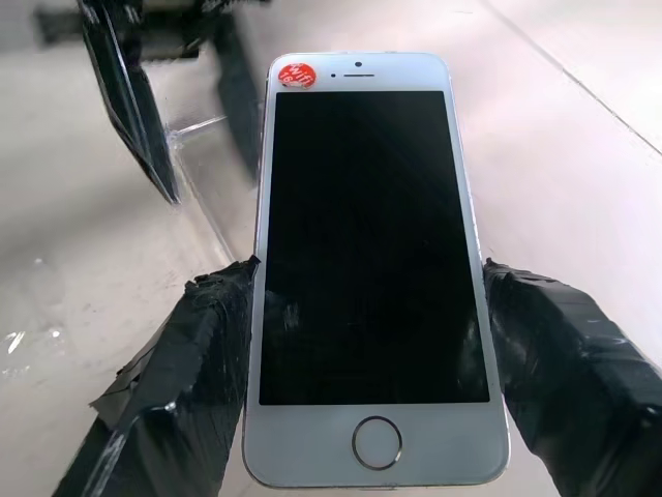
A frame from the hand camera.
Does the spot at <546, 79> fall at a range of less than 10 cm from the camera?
no
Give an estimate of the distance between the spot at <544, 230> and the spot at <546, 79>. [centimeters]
11.2 cm
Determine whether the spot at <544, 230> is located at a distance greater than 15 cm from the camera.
yes
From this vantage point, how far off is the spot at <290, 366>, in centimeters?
8.9 cm
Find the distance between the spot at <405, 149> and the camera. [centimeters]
11.2 cm
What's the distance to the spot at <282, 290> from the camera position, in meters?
0.097 m
